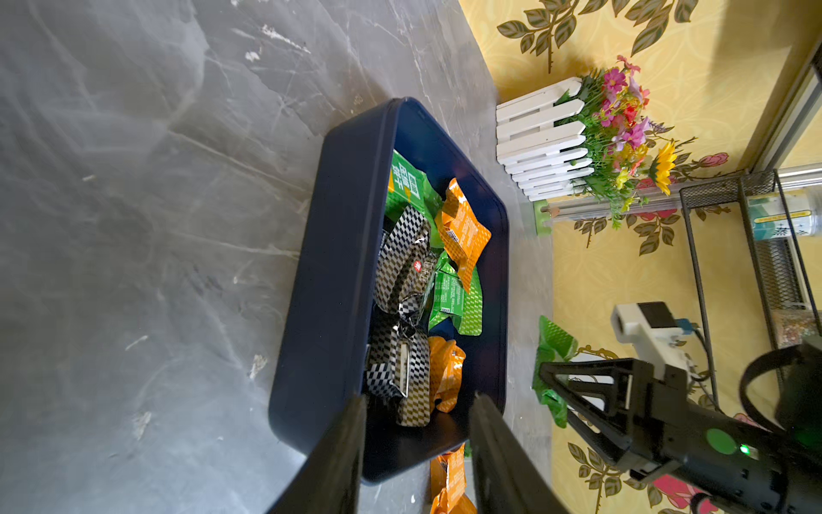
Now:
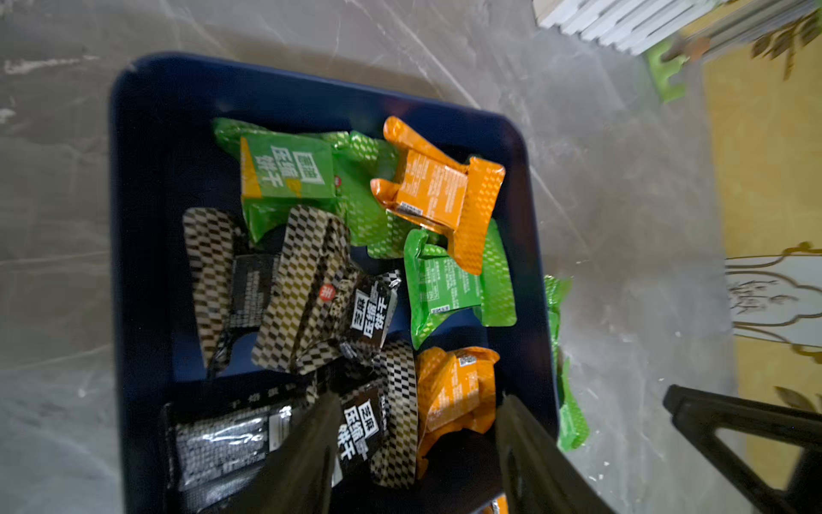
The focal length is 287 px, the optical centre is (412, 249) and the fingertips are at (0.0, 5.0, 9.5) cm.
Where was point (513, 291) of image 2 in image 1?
[482, 312]
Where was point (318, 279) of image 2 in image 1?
[412, 257]
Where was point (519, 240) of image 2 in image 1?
[493, 281]
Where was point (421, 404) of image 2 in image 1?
[432, 371]
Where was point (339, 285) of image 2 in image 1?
[424, 264]
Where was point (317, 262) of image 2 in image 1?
[411, 246]
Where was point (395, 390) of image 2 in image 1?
[416, 357]
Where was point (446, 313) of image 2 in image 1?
[446, 314]
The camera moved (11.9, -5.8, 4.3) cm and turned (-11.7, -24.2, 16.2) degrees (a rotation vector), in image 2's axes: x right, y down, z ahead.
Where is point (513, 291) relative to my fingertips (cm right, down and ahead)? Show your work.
Match in image 1: (482, 312)
Lens distortion: small
Corrected for the turn = (482, 312) rotated by (11.7, 24.2, -16.2) degrees = (642, 213)
Shift in x = 642 - 513 = 129 px
Pixels from centre = 642 - 412 = 230 px
Depth = (focal length * move right - pixels from centre * move ahead) / shift = (287 * 11.9 - 230 * 4.3) / 129 = (3415.3 - 989) / 129 = 2426.3 / 129 = 18.8 cm
Right of the camera ~ 6.6 cm
Down from the camera ~ 2.6 cm
From the fingertips = (right, down, depth) - fingertips = (6.6, 2.6, 18.8) - (0.0, 5.0, 9.5) = (6.6, -2.4, 9.3) cm
Is that point where the fingertips would close? no
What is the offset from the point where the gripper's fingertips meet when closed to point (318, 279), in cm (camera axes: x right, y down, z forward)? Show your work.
Match in image 1: (412, 257)
Lens distortion: small
Corrected for the turn = (412, 257) rotated by (11.7, 24.2, -16.2) degrees = (534, 177)
Shift in x = 534 - 318 = 216 px
Pixels from centre = 534 - 412 = 122 px
Depth = (focal length * move right - pixels from centre * move ahead) / shift = (287 * 11.9 - 122 * 4.3) / 216 = (3415.3 - 524.6) / 216 = 2890.7 / 216 = 13.4 cm
Right of the camera = (x - centre x) * depth / focal length = (318 - 412) * 13.4 / 287 = -4.4 cm
Down from the camera = (y - centre y) * depth / focal length = (279 - 249) * 13.4 / 287 = 1.4 cm
From the fingertips = (right, down, depth) - fingertips = (-4.4, 1.4, 13.4) - (0.0, 5.0, 9.5) = (-4.4, -3.6, 3.9) cm
Is that point where the fingertips would close? no
